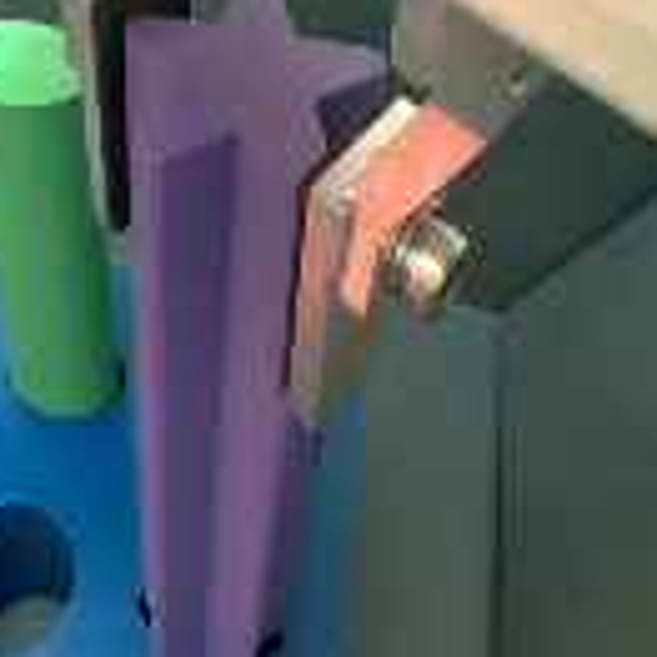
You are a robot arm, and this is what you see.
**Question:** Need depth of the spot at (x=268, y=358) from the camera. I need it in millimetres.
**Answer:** 137 millimetres.

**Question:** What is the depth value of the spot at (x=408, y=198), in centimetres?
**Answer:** 10.7 centimetres.

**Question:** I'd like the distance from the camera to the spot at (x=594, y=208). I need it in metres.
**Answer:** 0.369 metres.

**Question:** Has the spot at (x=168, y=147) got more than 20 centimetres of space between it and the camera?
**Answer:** No.

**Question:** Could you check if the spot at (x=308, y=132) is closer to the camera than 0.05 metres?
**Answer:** No.

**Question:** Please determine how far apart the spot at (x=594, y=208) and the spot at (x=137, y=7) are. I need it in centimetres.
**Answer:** 27.5 centimetres.

